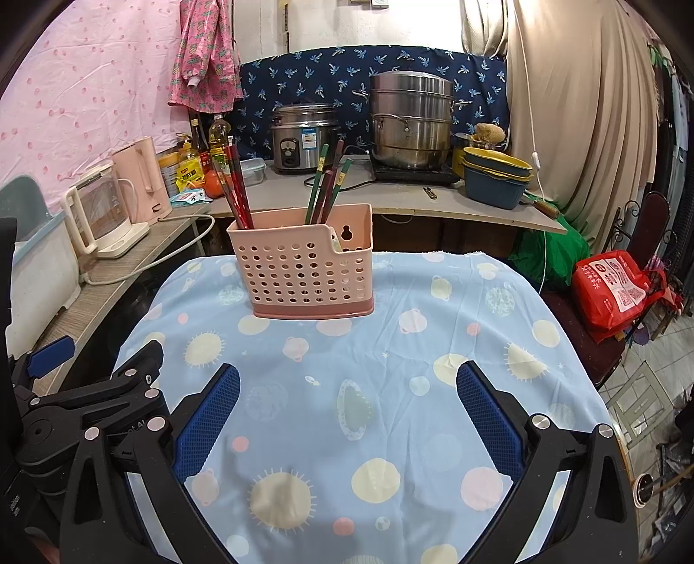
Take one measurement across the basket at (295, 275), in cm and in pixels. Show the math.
Real size ≈ 16.1 cm
Edges: (298, 208), (306, 319)
Size in pixels = √((306 − 298)² + (319 − 208)²) = 111 px
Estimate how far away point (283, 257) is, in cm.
33.6
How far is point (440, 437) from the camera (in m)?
0.24
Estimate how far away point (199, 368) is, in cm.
31.8
